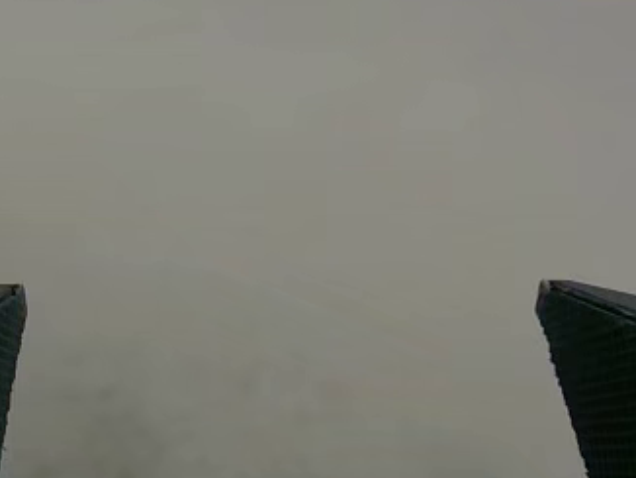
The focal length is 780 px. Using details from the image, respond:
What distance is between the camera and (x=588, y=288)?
0.102 metres

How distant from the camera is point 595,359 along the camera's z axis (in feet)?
0.314

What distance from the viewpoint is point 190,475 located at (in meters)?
0.188

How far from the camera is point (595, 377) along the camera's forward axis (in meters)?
0.096

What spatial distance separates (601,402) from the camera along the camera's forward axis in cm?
9.5

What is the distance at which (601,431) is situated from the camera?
0.311ft

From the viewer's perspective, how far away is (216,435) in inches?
7.83

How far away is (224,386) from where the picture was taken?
0.213 m

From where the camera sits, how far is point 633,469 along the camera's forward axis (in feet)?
0.289
